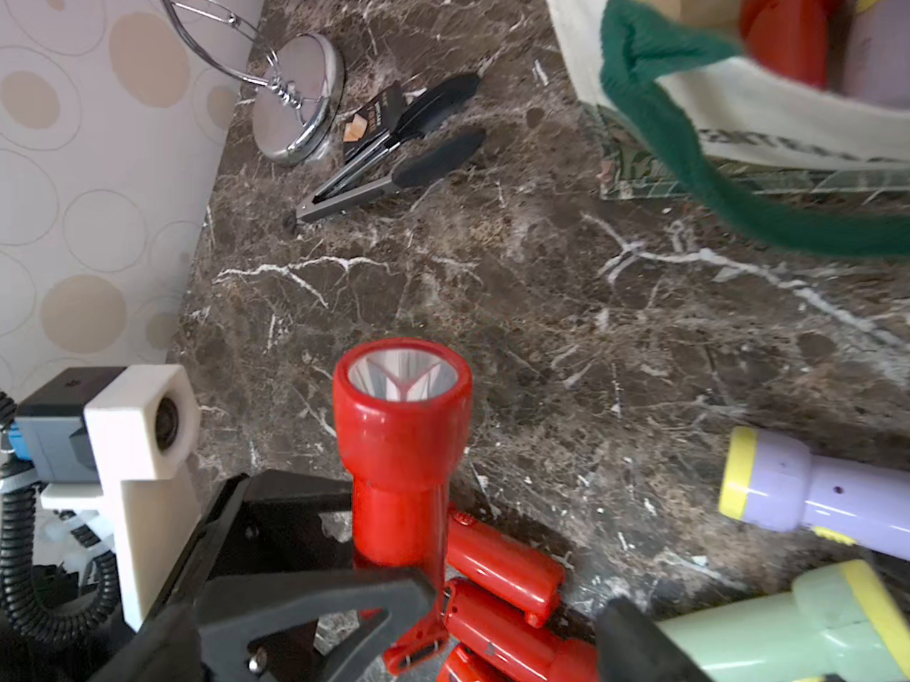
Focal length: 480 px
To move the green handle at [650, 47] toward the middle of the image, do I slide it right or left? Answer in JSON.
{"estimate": "left"}
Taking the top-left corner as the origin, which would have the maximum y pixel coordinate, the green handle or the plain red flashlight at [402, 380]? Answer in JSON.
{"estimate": "the plain red flashlight"}
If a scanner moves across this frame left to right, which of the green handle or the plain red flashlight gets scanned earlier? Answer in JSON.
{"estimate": "the plain red flashlight"}
